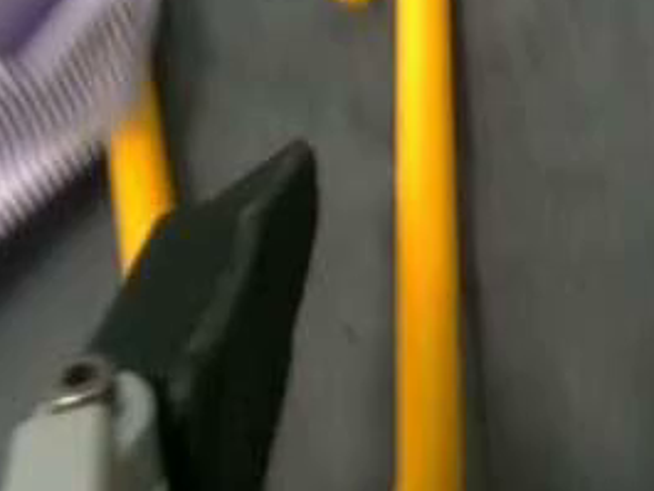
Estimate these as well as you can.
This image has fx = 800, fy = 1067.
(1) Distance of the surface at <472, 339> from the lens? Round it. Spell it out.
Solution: sixteen centimetres
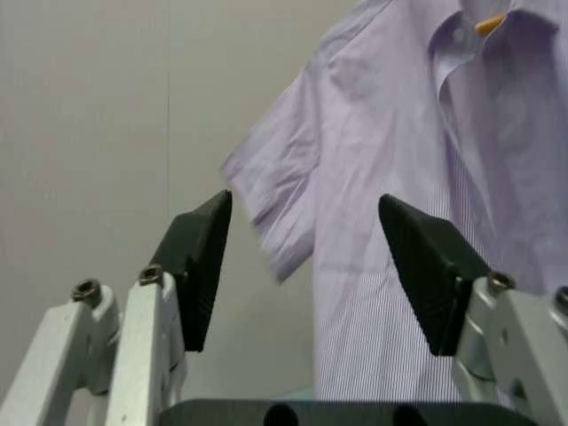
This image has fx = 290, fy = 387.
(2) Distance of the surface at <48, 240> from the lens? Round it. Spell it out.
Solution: fifty centimetres
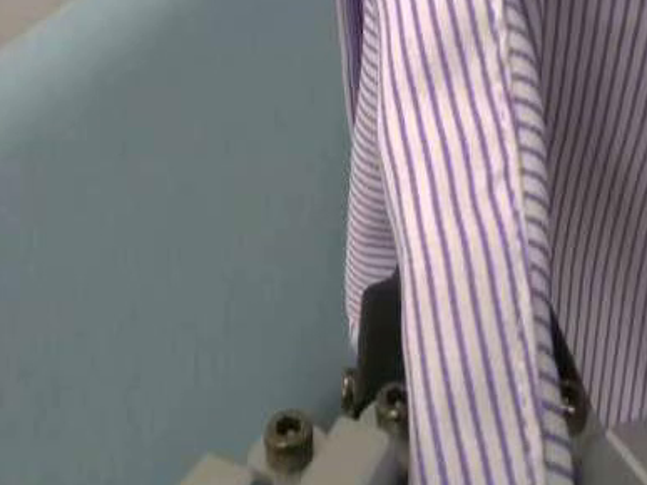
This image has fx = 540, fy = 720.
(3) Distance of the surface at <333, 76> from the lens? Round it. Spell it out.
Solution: fifty-seven centimetres
